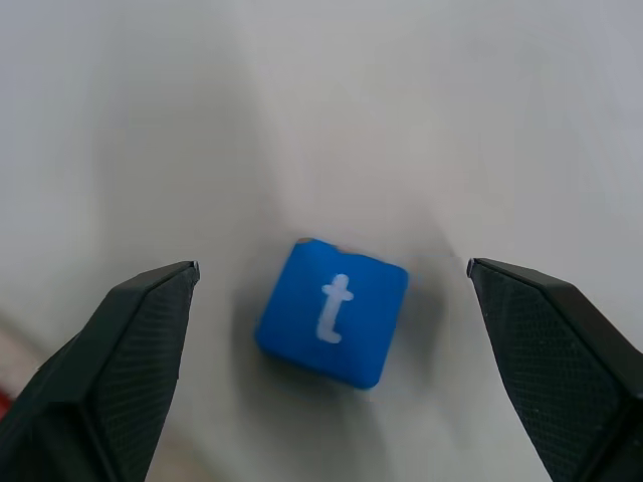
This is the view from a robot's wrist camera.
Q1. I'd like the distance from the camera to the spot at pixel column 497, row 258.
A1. Approx. 4.2 in.

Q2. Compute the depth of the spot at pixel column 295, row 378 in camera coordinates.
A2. Approx. 3.9 in.

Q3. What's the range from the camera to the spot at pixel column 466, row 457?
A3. Approx. 3.5 in.

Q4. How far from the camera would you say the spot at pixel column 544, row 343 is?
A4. Approx. 2.8 in.

